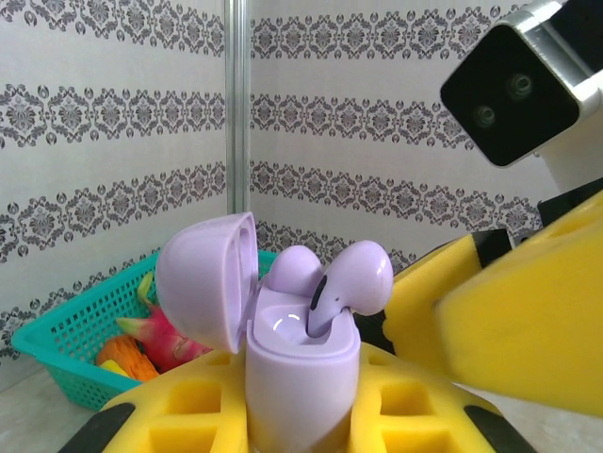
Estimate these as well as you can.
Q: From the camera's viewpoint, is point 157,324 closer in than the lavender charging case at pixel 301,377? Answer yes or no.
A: no
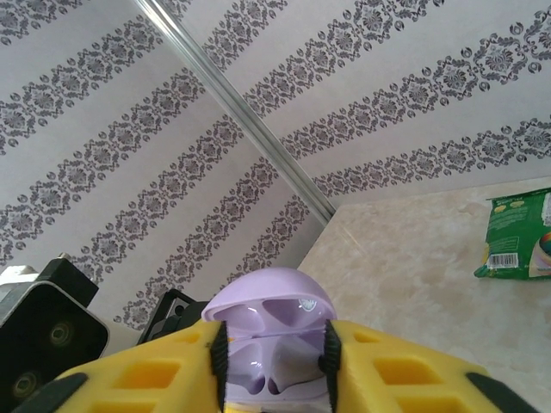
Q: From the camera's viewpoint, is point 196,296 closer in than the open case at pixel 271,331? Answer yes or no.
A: no
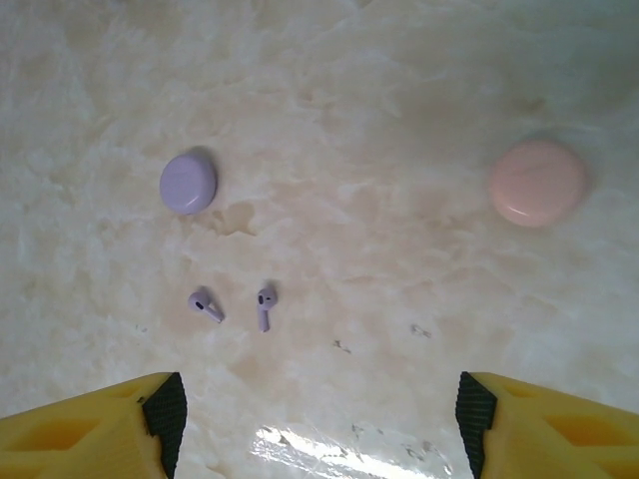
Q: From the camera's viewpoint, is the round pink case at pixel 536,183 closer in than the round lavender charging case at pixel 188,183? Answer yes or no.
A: yes
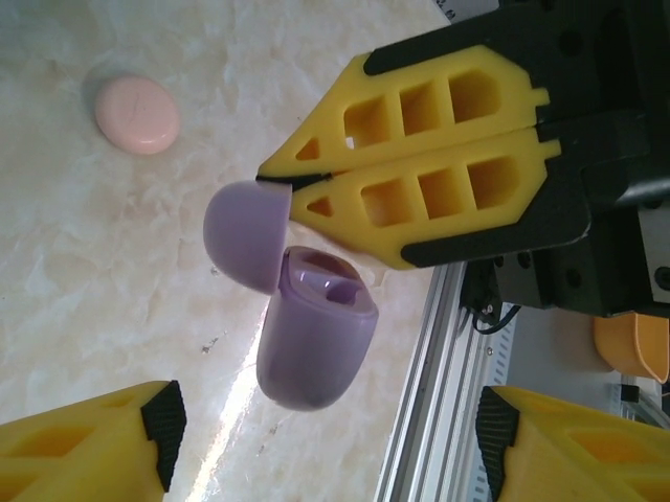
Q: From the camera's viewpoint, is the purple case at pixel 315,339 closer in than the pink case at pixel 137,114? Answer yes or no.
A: yes
